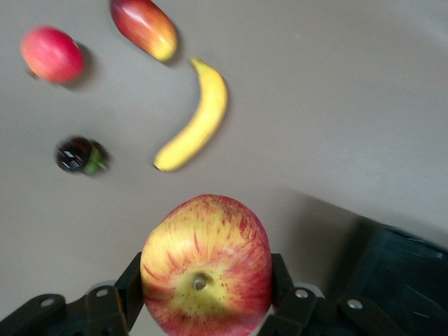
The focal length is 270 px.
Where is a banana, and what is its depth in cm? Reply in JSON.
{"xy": [196, 127], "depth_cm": 42.2}
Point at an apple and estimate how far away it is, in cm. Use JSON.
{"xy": [206, 262], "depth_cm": 11.8}
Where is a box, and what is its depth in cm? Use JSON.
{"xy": [399, 279], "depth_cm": 46.6}
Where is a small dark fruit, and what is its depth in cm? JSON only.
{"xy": [77, 155], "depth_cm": 42.6}
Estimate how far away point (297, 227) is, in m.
0.470
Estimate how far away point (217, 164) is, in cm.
46.5
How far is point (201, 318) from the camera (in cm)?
12.3
